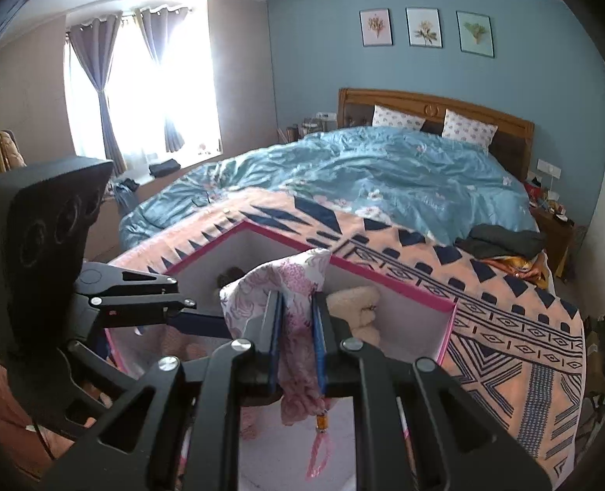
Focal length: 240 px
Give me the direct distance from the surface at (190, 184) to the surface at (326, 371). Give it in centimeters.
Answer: 115.5 centimetres.
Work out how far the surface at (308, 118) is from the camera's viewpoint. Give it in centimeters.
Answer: 231.1 centimetres.
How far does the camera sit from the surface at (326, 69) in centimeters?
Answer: 187.1 centimetres.
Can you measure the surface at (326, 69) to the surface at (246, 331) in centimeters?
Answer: 251.4 centimetres.
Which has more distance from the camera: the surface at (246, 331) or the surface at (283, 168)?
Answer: The surface at (283, 168).
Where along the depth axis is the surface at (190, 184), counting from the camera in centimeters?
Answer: 103.4 centimetres.
